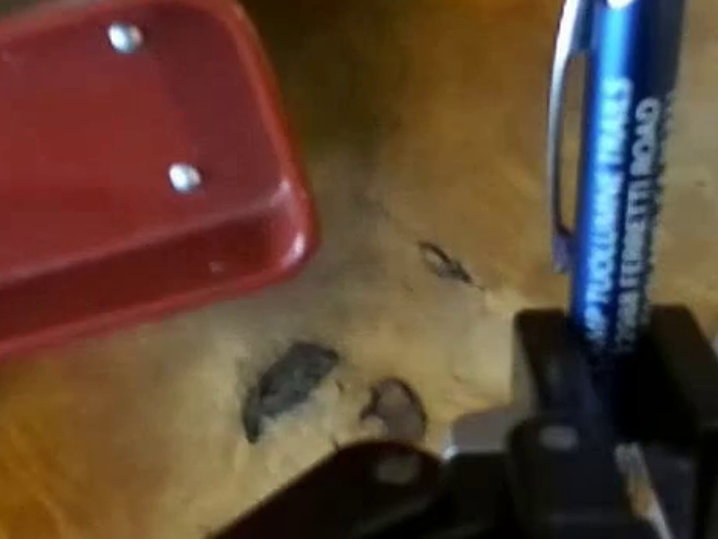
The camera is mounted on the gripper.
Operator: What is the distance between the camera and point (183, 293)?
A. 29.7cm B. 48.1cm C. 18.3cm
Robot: C.
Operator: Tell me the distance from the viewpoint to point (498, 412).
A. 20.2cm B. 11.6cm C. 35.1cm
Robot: A.
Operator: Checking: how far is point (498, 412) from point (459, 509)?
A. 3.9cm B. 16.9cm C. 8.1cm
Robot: C.
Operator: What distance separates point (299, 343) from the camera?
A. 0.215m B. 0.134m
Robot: A.
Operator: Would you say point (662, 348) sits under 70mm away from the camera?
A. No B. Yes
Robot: A.
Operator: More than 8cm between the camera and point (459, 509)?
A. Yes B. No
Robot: A.
